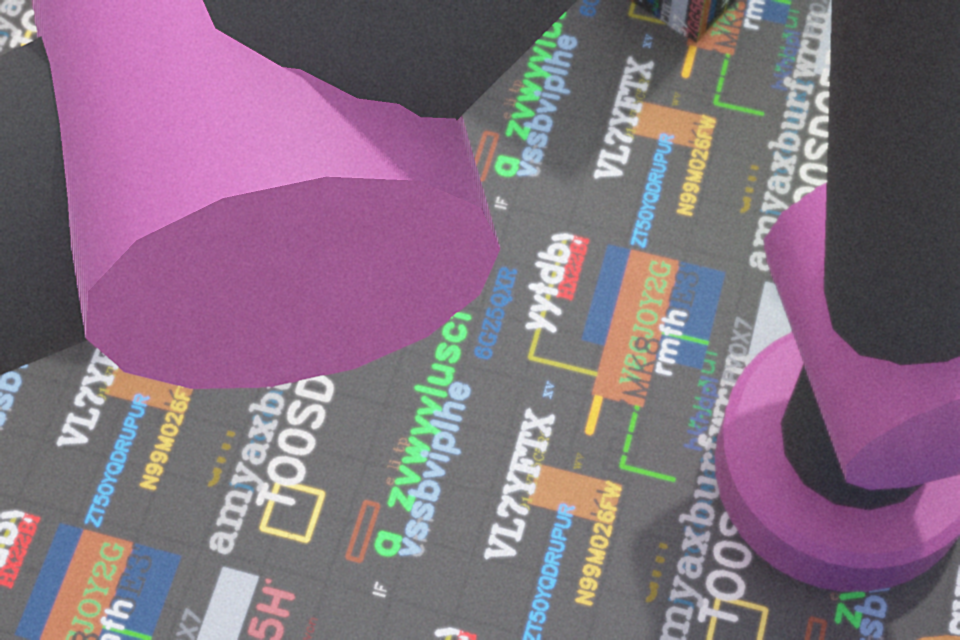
Query: How much extra depth does the spot at pixel (895, 477) have over the spot at pixel (19, 98), in millimeters? Roughly is fine.
Result: by 228mm
Query: How much extra depth does the spot at pixel (823, 363) have over the spot at pixel (903, 201), in millimeters? Roughly is fine.
Result: by 109mm
Query: How much extra depth does the spot at pixel (925, 558) have over the spot at pixel (352, 125), in millimeters? Roughly is fine.
Result: by 321mm
Query: Please estimate how far the spot at pixel (247, 242) lies from the spot at pixel (903, 201). I need it in millimeters. Roughly is fine.
Result: It's about 186mm.
Query: Tell me how far into the scene the spot at pixel (247, 242) sits, measured from the camera. I need it in millimeters. Roughly is fine.
Result: The camera is 276mm from the spot at pixel (247, 242).
